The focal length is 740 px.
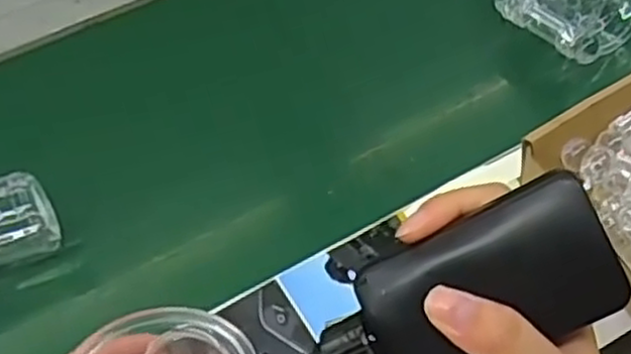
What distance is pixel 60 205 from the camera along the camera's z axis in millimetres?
710

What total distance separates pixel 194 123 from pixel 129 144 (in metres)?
0.06

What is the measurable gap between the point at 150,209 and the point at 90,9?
0.18 m

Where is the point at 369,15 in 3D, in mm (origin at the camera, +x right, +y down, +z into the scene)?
(53, -147, 705)

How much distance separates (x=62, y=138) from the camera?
701 mm

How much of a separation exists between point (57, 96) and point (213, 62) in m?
0.13

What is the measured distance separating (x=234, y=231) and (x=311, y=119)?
0.437 feet

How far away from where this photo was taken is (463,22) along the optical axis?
68.1 centimetres

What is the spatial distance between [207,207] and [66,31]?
0.19 meters

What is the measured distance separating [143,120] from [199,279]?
155mm

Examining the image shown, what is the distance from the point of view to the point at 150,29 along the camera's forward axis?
702 millimetres

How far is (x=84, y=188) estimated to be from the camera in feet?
2.35

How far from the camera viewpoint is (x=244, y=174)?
2.452 ft

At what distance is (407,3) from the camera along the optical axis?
0.69 m

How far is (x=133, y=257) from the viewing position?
733mm

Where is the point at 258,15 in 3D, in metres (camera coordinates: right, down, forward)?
(-0.045, -0.143, 0.711)

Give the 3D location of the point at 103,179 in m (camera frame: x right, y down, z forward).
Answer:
(-0.182, 0.005, 0.719)

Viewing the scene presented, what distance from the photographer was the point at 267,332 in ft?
1.52
